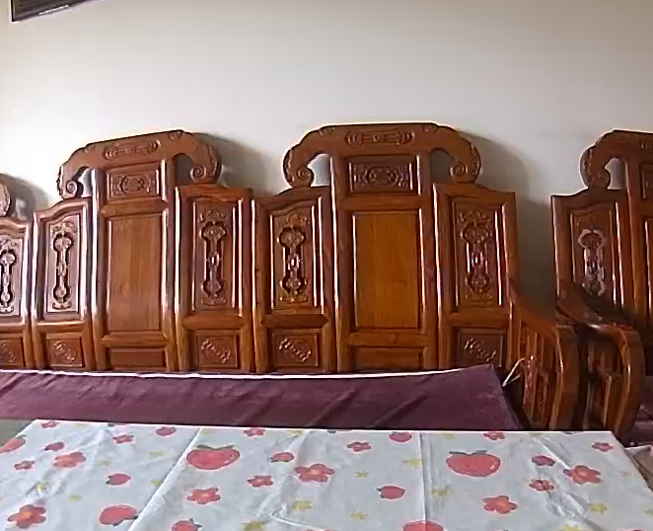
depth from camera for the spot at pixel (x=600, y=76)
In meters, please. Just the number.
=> 1.53
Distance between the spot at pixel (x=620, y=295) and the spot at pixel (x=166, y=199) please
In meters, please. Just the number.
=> 1.27
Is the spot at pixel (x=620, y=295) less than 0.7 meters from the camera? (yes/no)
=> No.
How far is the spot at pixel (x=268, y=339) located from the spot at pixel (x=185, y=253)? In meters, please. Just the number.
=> 0.34
